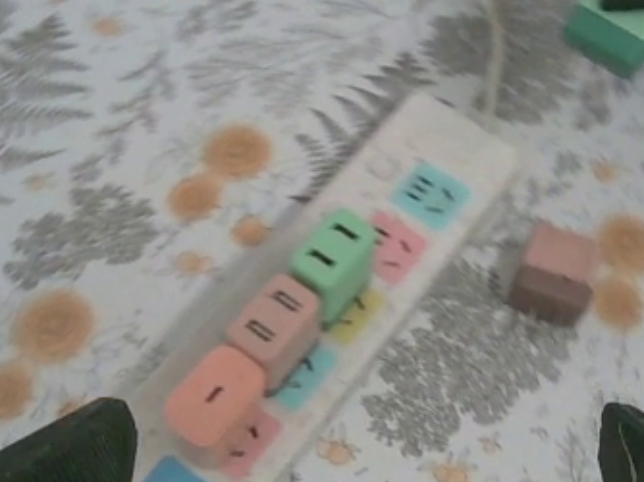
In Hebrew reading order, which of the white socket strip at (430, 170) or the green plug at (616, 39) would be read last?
the white socket strip

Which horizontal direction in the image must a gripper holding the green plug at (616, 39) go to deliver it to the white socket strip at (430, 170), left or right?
left

